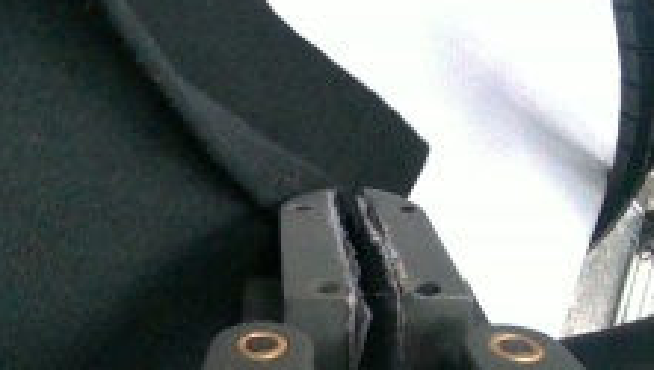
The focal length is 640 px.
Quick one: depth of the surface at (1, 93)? Its depth is about 0.107 m.
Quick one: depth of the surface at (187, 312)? Its depth is about 0.095 m.
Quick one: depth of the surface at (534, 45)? Its depth is about 0.200 m.
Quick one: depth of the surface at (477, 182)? Its depth is about 0.172 m.
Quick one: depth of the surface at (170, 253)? Its depth is about 0.096 m.
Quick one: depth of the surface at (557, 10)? Its depth is about 0.212 m.
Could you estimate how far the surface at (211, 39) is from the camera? 0.134 m, roughly.
